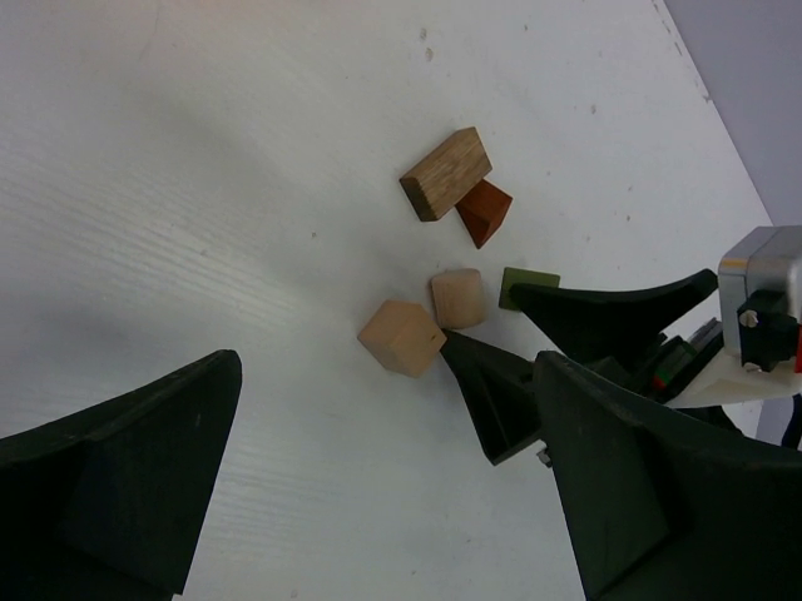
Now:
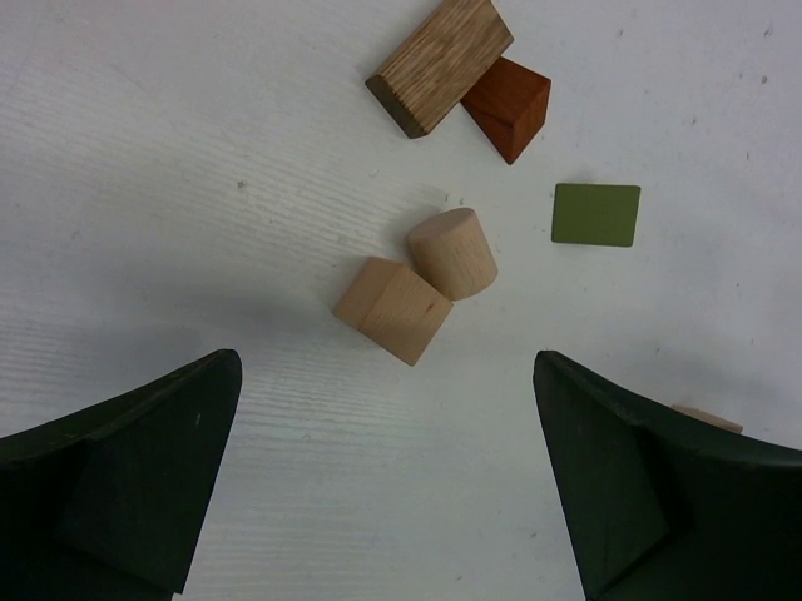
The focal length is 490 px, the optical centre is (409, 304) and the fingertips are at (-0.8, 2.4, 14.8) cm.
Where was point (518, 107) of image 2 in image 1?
[492, 211]
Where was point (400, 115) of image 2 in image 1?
[419, 205]
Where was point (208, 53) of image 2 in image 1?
[309, 144]
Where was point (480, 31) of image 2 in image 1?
[474, 160]
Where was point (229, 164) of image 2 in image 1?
[308, 220]
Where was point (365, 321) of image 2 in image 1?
[392, 341]
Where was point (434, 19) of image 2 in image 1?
[449, 148]
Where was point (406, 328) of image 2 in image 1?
[418, 350]
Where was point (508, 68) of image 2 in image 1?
[486, 186]
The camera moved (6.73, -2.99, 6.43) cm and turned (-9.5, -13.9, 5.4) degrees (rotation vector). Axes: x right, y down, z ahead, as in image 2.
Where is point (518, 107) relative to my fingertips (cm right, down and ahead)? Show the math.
Same point in image 1: (492, 211)
Lens distortion: small
Corrected for the turn = (492, 211) rotated by (9.5, 13.9, -5.4) degrees = (615, 98)
Parallax in x = 615 - 518 = 97 px
Pixels from centre = 615 - 409 = 206 px
Depth = (focal length * move right - pixels from centre * move ahead) / parallax = (490 * 6.73 - 206 * 6.43) / 97 = (3297.7 - 1324.58) / 97 = 1973.12 / 97 = 20.3 cm
Right of the camera = (x - centre x) * depth / focal length = (518 - 409) * 20.3 / 490 = 4.5 cm
Down from the camera = (y - centre y) * depth / focal length = (107 - 304) * 20.3 / 490 = -8.2 cm
Offset = (right, down, depth) - fingertips = (4.5, -8.2, 20.3) - (-0.8, 2.4, 14.8) = (5.3, -10.6, 5.5) cm
Would the fingertips close on that exact spot? no
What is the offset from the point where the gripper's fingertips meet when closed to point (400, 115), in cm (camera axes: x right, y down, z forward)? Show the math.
Same point in image 1: (419, 205)
Lens distortion: small
Corrected for the turn = (419, 205) rotated by (9.5, 13.9, -5.4) degrees = (530, 105)
Parallax in x = 530 - 400 = 130 px
Pixels from centre = 530 - 409 = 121 px
Depth = (focal length * move right - pixels from centre * move ahead) / parallax = (490 * 6.73 - 121 * 6.43) / 130 = (3297.7 - 778.03) / 130 = 2519.67 / 130 = 19.4 cm
Right of the camera = (x - centre x) * depth / focal length = (400 - 409) * 19.4 / 490 = -0.4 cm
Down from the camera = (y - centre y) * depth / focal length = (115 - 304) * 19.4 / 490 = -7.5 cm
Offset = (right, down, depth) - fingertips = (-0.4, -7.5, 19.4) - (-0.8, 2.4, 14.8) = (0.4, -9.9, 4.6) cm
Would the fingertips close on that exact spot? no
